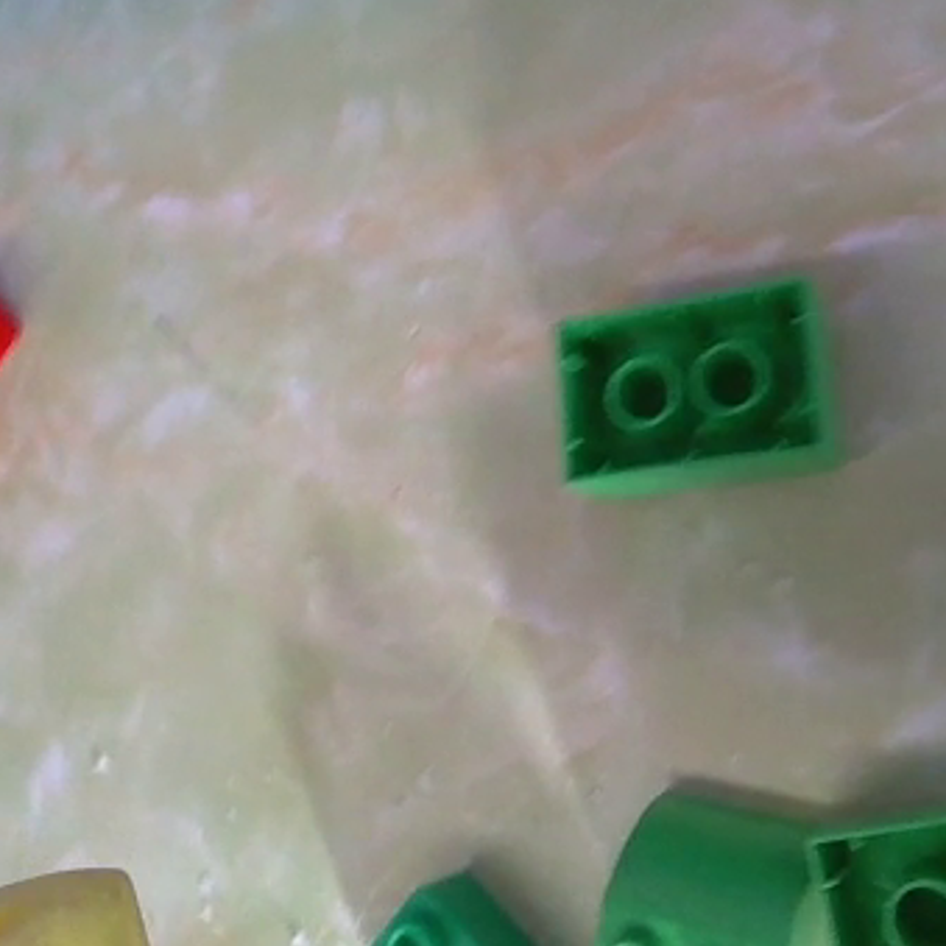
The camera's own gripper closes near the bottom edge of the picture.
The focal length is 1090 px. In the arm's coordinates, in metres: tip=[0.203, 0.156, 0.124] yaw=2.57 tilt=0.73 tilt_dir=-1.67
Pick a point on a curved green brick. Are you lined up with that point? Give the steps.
Curved green brick: at (712, 930)
Going straight down, the gripper lands at: (841, 798)
Error right in the picture ≈ -0.016 m
Error up in the picture ≈ -0.017 m
Picture right, in the arm's axes = (cos(yaw), sin(yaw)) = (cos(2.57), sin(2.57)) = (-0.841, 0.541)
Picture up, in the arm's axes = (-sin(yaw), cos(yaw)) = (-0.541, -0.841)
Move = error right × picture right + error up × picture up = -0.016 × (-0.841, 0.541) + (-0.017) × (-0.541, -0.841) = (0.023, 0.006) m
Goal = tip + move = (0.203, 0.156) + (0.023, 0.006) = (0.226, 0.162) m
Length of the move = √(0.023² + 0.006²) = 0.024 m
Lined up (within 0.02 m)? 0.024 ≥ 0.02, so no
